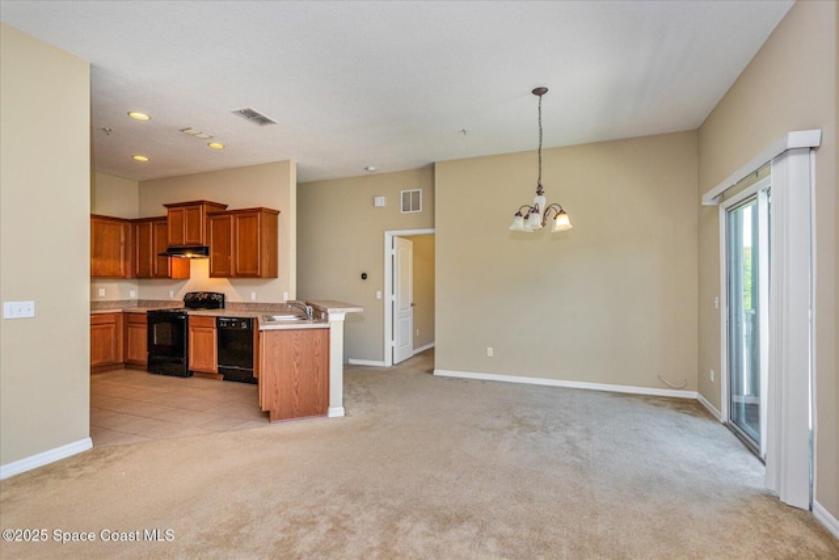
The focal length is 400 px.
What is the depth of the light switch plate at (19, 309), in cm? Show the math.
Endpoints: (2, 310), (35, 309)
Real span: about 22.3 cm
Span in pixels = sqrt((35 - 2)^2 + (310 - 309)^2) = 33 px
Depth = focal length * real span / span in pixels = 400 * 22.3 / 33 = 270.3 cm
